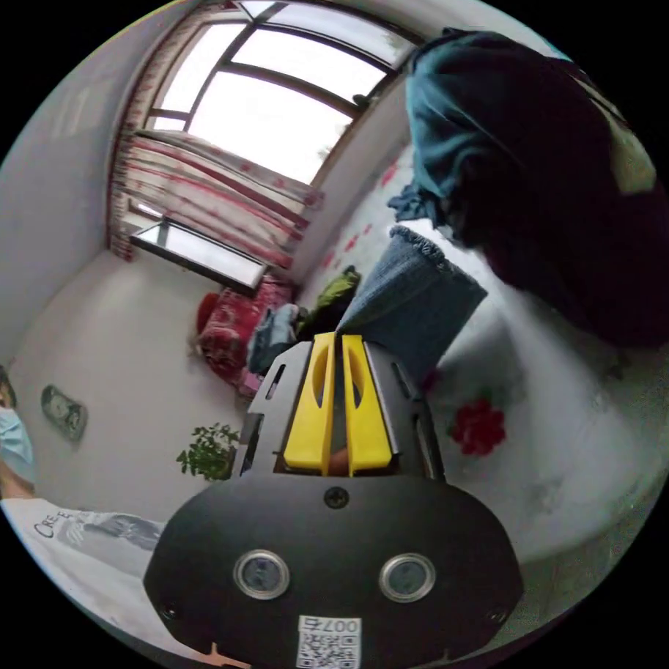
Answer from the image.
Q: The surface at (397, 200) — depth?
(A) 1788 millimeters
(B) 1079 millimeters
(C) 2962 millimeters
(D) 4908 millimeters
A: (B)
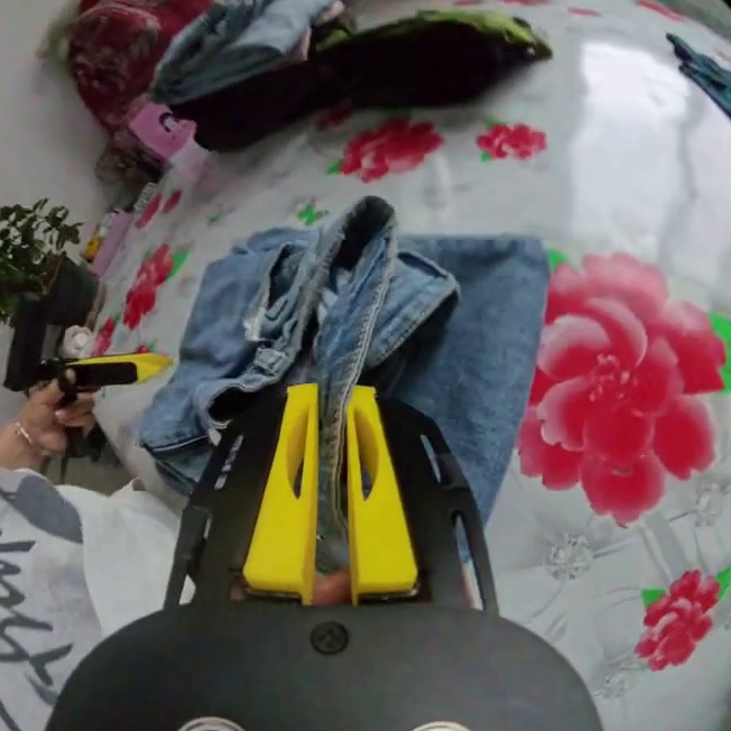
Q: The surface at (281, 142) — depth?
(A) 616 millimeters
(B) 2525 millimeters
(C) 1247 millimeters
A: (A)
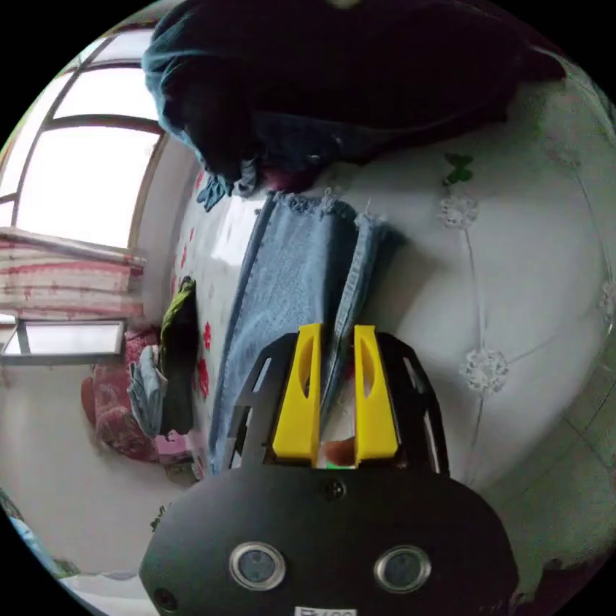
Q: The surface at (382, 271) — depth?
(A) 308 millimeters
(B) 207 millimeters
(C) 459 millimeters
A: (B)
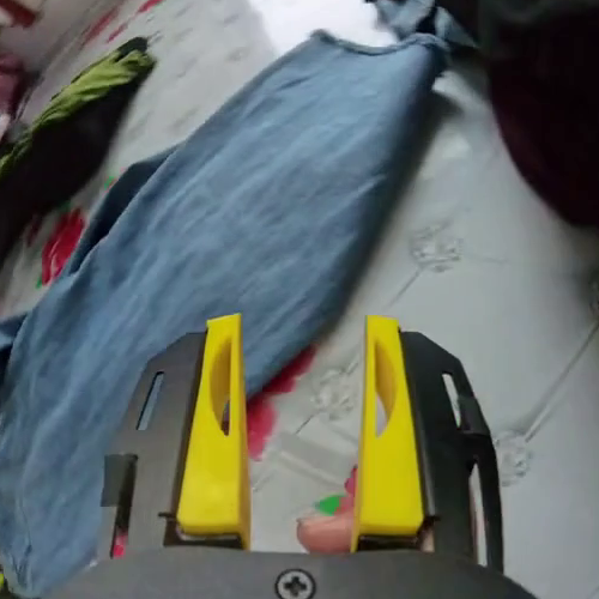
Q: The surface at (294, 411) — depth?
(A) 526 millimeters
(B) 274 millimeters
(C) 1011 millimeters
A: (B)
